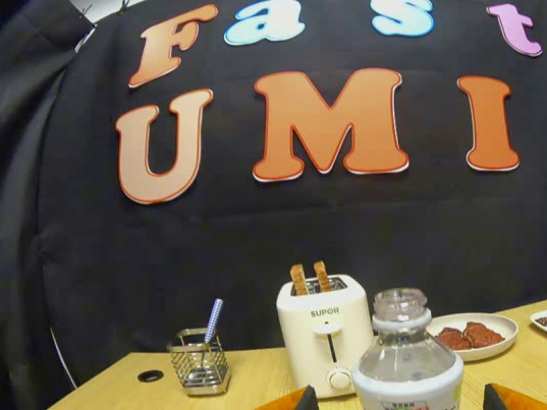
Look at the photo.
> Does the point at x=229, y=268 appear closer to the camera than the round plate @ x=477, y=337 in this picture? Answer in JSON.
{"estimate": false}
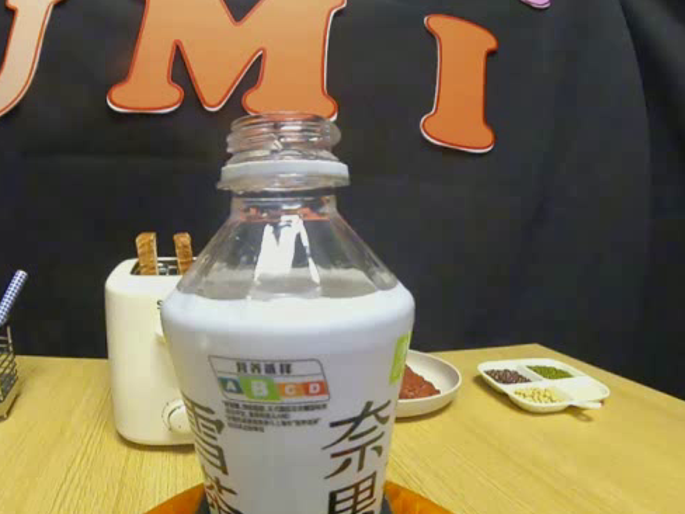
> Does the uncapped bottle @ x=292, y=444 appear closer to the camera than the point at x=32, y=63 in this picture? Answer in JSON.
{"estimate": true}
